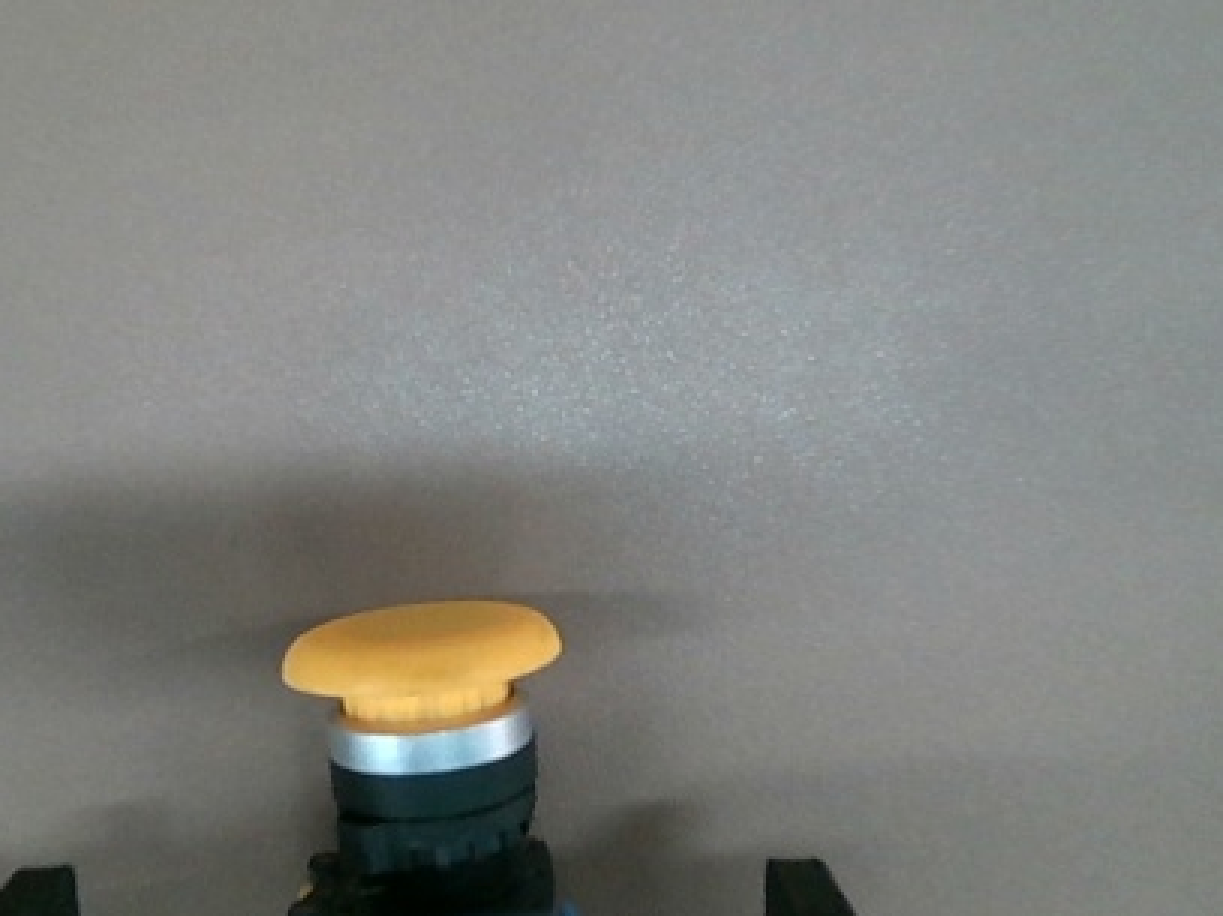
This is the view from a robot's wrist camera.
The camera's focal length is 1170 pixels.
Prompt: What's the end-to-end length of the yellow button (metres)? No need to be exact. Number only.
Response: 0.04

